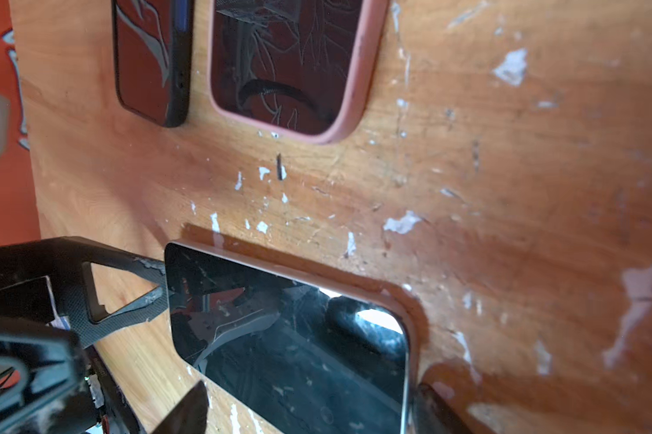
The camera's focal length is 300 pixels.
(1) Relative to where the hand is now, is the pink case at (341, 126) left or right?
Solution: Going by the photo, right.
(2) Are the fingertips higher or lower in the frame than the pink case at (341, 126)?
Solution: In the frame, the fingertips appear lower than the pink case at (341, 126).
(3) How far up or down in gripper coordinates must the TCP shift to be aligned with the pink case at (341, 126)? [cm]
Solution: The TCP, moving up or down in the gripper's own frame to center on the pink case at (341, 126), needs to go 7 centimetres up.
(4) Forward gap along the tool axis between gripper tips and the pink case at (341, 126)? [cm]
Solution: About 3 centimetres, forward only.
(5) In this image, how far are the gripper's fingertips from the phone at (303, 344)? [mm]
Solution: The fingertips are 25 millimetres from the phone at (303, 344).
